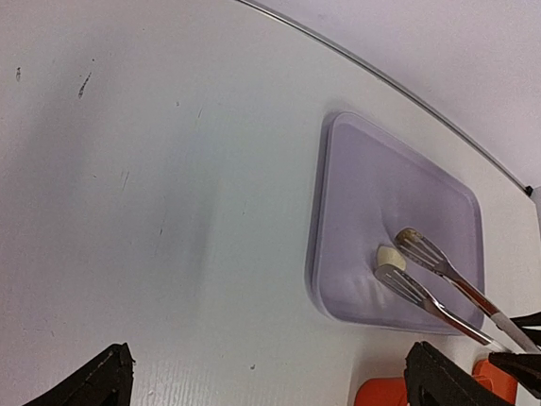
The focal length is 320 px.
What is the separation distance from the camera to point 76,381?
65 mm

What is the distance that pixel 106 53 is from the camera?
0.236 m

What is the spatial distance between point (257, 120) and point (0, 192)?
225 mm

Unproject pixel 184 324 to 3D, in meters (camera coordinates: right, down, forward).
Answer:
(-0.060, 0.086, 0.210)

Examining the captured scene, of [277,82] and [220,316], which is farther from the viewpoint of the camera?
[277,82]

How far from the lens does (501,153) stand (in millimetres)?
586

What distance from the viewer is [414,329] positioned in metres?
0.307

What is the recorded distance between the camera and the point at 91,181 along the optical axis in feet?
0.675

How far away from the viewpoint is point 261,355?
229 millimetres

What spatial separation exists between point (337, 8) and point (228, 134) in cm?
24.3

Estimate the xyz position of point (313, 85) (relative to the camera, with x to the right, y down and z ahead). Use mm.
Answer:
(48, -131, 340)

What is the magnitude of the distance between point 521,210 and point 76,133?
81.2cm

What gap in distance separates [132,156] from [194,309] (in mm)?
122

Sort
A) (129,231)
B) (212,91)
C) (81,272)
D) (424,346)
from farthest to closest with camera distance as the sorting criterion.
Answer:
(212,91) → (129,231) → (81,272) → (424,346)

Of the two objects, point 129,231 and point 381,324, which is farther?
point 381,324

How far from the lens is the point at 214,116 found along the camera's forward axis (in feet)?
0.882

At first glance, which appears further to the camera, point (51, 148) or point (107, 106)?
point (107, 106)

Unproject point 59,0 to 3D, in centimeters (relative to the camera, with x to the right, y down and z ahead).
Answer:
(-20.7, -19.9, 22.4)

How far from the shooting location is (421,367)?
8.3 cm

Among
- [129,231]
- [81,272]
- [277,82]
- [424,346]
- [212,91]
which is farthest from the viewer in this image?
[277,82]

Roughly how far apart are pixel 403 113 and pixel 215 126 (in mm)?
283

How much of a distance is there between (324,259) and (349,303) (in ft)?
0.163

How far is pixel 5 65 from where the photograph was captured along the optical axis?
0.188m
